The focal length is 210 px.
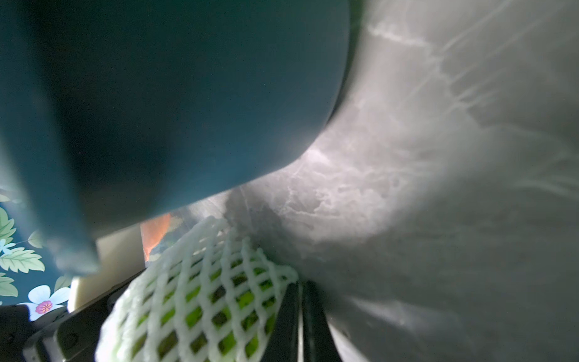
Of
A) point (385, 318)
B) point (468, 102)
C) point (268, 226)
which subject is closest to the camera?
point (468, 102)

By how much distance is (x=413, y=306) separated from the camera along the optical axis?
0.066 m

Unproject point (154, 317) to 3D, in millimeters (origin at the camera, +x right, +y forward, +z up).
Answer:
(-54, 87, -51)

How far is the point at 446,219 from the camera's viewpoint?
5.4 centimetres

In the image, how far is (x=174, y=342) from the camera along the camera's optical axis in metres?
0.083

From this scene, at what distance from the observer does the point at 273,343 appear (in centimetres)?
6.3

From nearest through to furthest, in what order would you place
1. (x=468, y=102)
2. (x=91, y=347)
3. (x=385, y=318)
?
(x=468, y=102) → (x=385, y=318) → (x=91, y=347)

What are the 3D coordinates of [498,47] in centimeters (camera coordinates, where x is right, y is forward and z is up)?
(4.3, 4.1, 2.6)

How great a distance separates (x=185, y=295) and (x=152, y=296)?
0.015 m

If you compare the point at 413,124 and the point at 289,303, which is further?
the point at 289,303

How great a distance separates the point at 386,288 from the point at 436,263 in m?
0.019

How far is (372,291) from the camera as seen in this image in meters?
0.075

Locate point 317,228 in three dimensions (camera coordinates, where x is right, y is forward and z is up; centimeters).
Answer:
(1.2, 8.8, -1.8)

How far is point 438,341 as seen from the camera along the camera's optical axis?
62 mm

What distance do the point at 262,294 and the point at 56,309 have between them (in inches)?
8.17

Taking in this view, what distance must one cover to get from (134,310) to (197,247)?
3.3 centimetres

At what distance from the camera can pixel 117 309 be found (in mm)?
96

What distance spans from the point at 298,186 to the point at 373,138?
3.8 cm

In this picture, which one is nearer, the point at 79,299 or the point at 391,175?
the point at 391,175

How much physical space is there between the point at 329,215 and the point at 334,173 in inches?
0.64

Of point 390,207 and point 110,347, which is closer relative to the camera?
point 390,207

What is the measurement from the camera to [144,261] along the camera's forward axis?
184 mm

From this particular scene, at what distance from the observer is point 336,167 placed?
0.075 m
